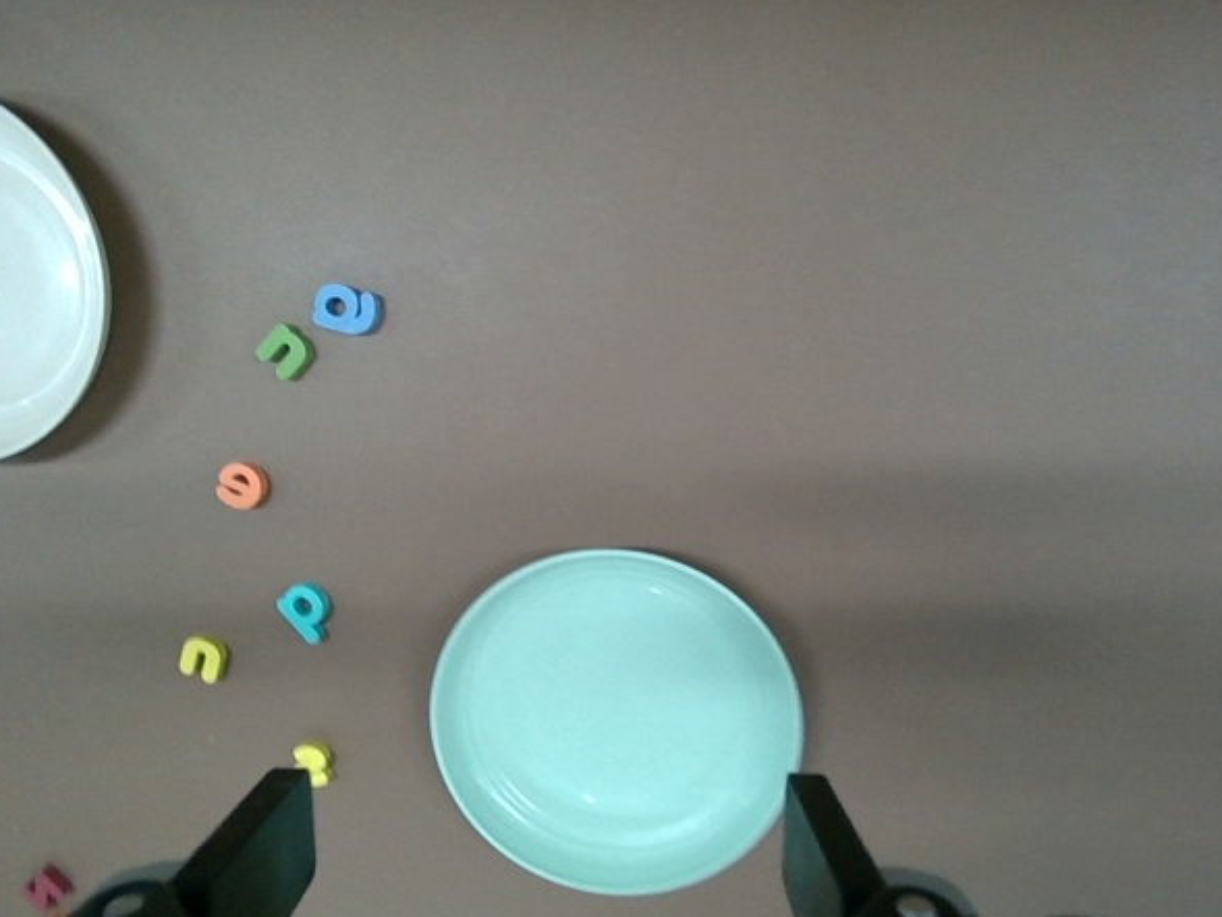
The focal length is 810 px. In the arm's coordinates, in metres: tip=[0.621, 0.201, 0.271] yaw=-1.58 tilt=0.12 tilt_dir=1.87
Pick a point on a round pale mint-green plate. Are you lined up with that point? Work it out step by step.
Round pale mint-green plate: pixel (615, 708)
Spot straight below the gripper: (640, 532)
Gap right in the picture ≈ -0.015 m
Gap up in the picture ≈ -0.100 m
Picture right, in the arm's axes = (cos(yaw), sin(yaw)) = (cos(-1.58), sin(-1.58)) = (-0.009, -1.000)
Picture up, in the arm's axes = (-sin(yaw), cos(yaw)) = (1.000, -0.009)
Move = gap right · picture right + gap up · picture up = -0.015 · (-0.009, -1.000) + (-0.100) · (1.000, -0.009) = (-0.100, 0.016) m
Target = tip + move = (0.621, 0.201) + (-0.100, 0.016) = (0.521, 0.217) m
Length of the move = √((-0.100)² + 0.016²) = 0.101 m
Lined up (within 0.02 m)? 0.101 ≥ 0.02, so no
